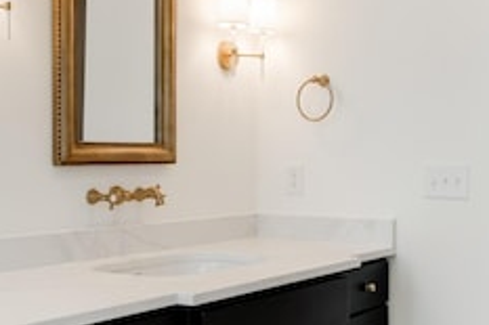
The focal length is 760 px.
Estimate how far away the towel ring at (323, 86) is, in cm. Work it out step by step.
Edge pixels: (315, 74), (315, 123)
Real size ≈ 18.5 cm
Size in the image = 123 − 74 = 49 px
Distance from the camera = focal length × real size / size in the image = 760 × 18.5 / 49 = 286.9 cm
